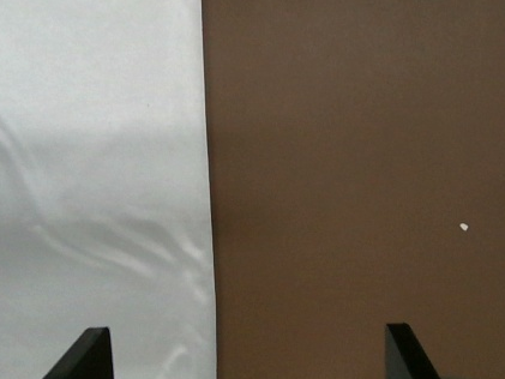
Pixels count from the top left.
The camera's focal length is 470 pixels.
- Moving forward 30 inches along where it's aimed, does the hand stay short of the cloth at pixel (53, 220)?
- No
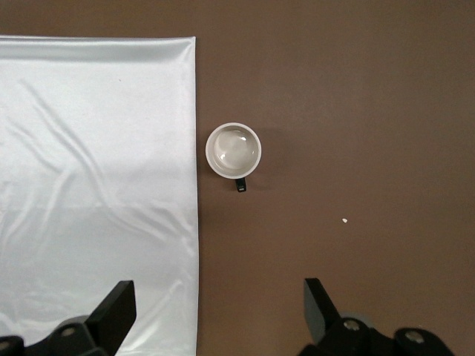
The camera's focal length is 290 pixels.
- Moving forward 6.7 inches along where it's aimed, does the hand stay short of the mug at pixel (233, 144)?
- Yes
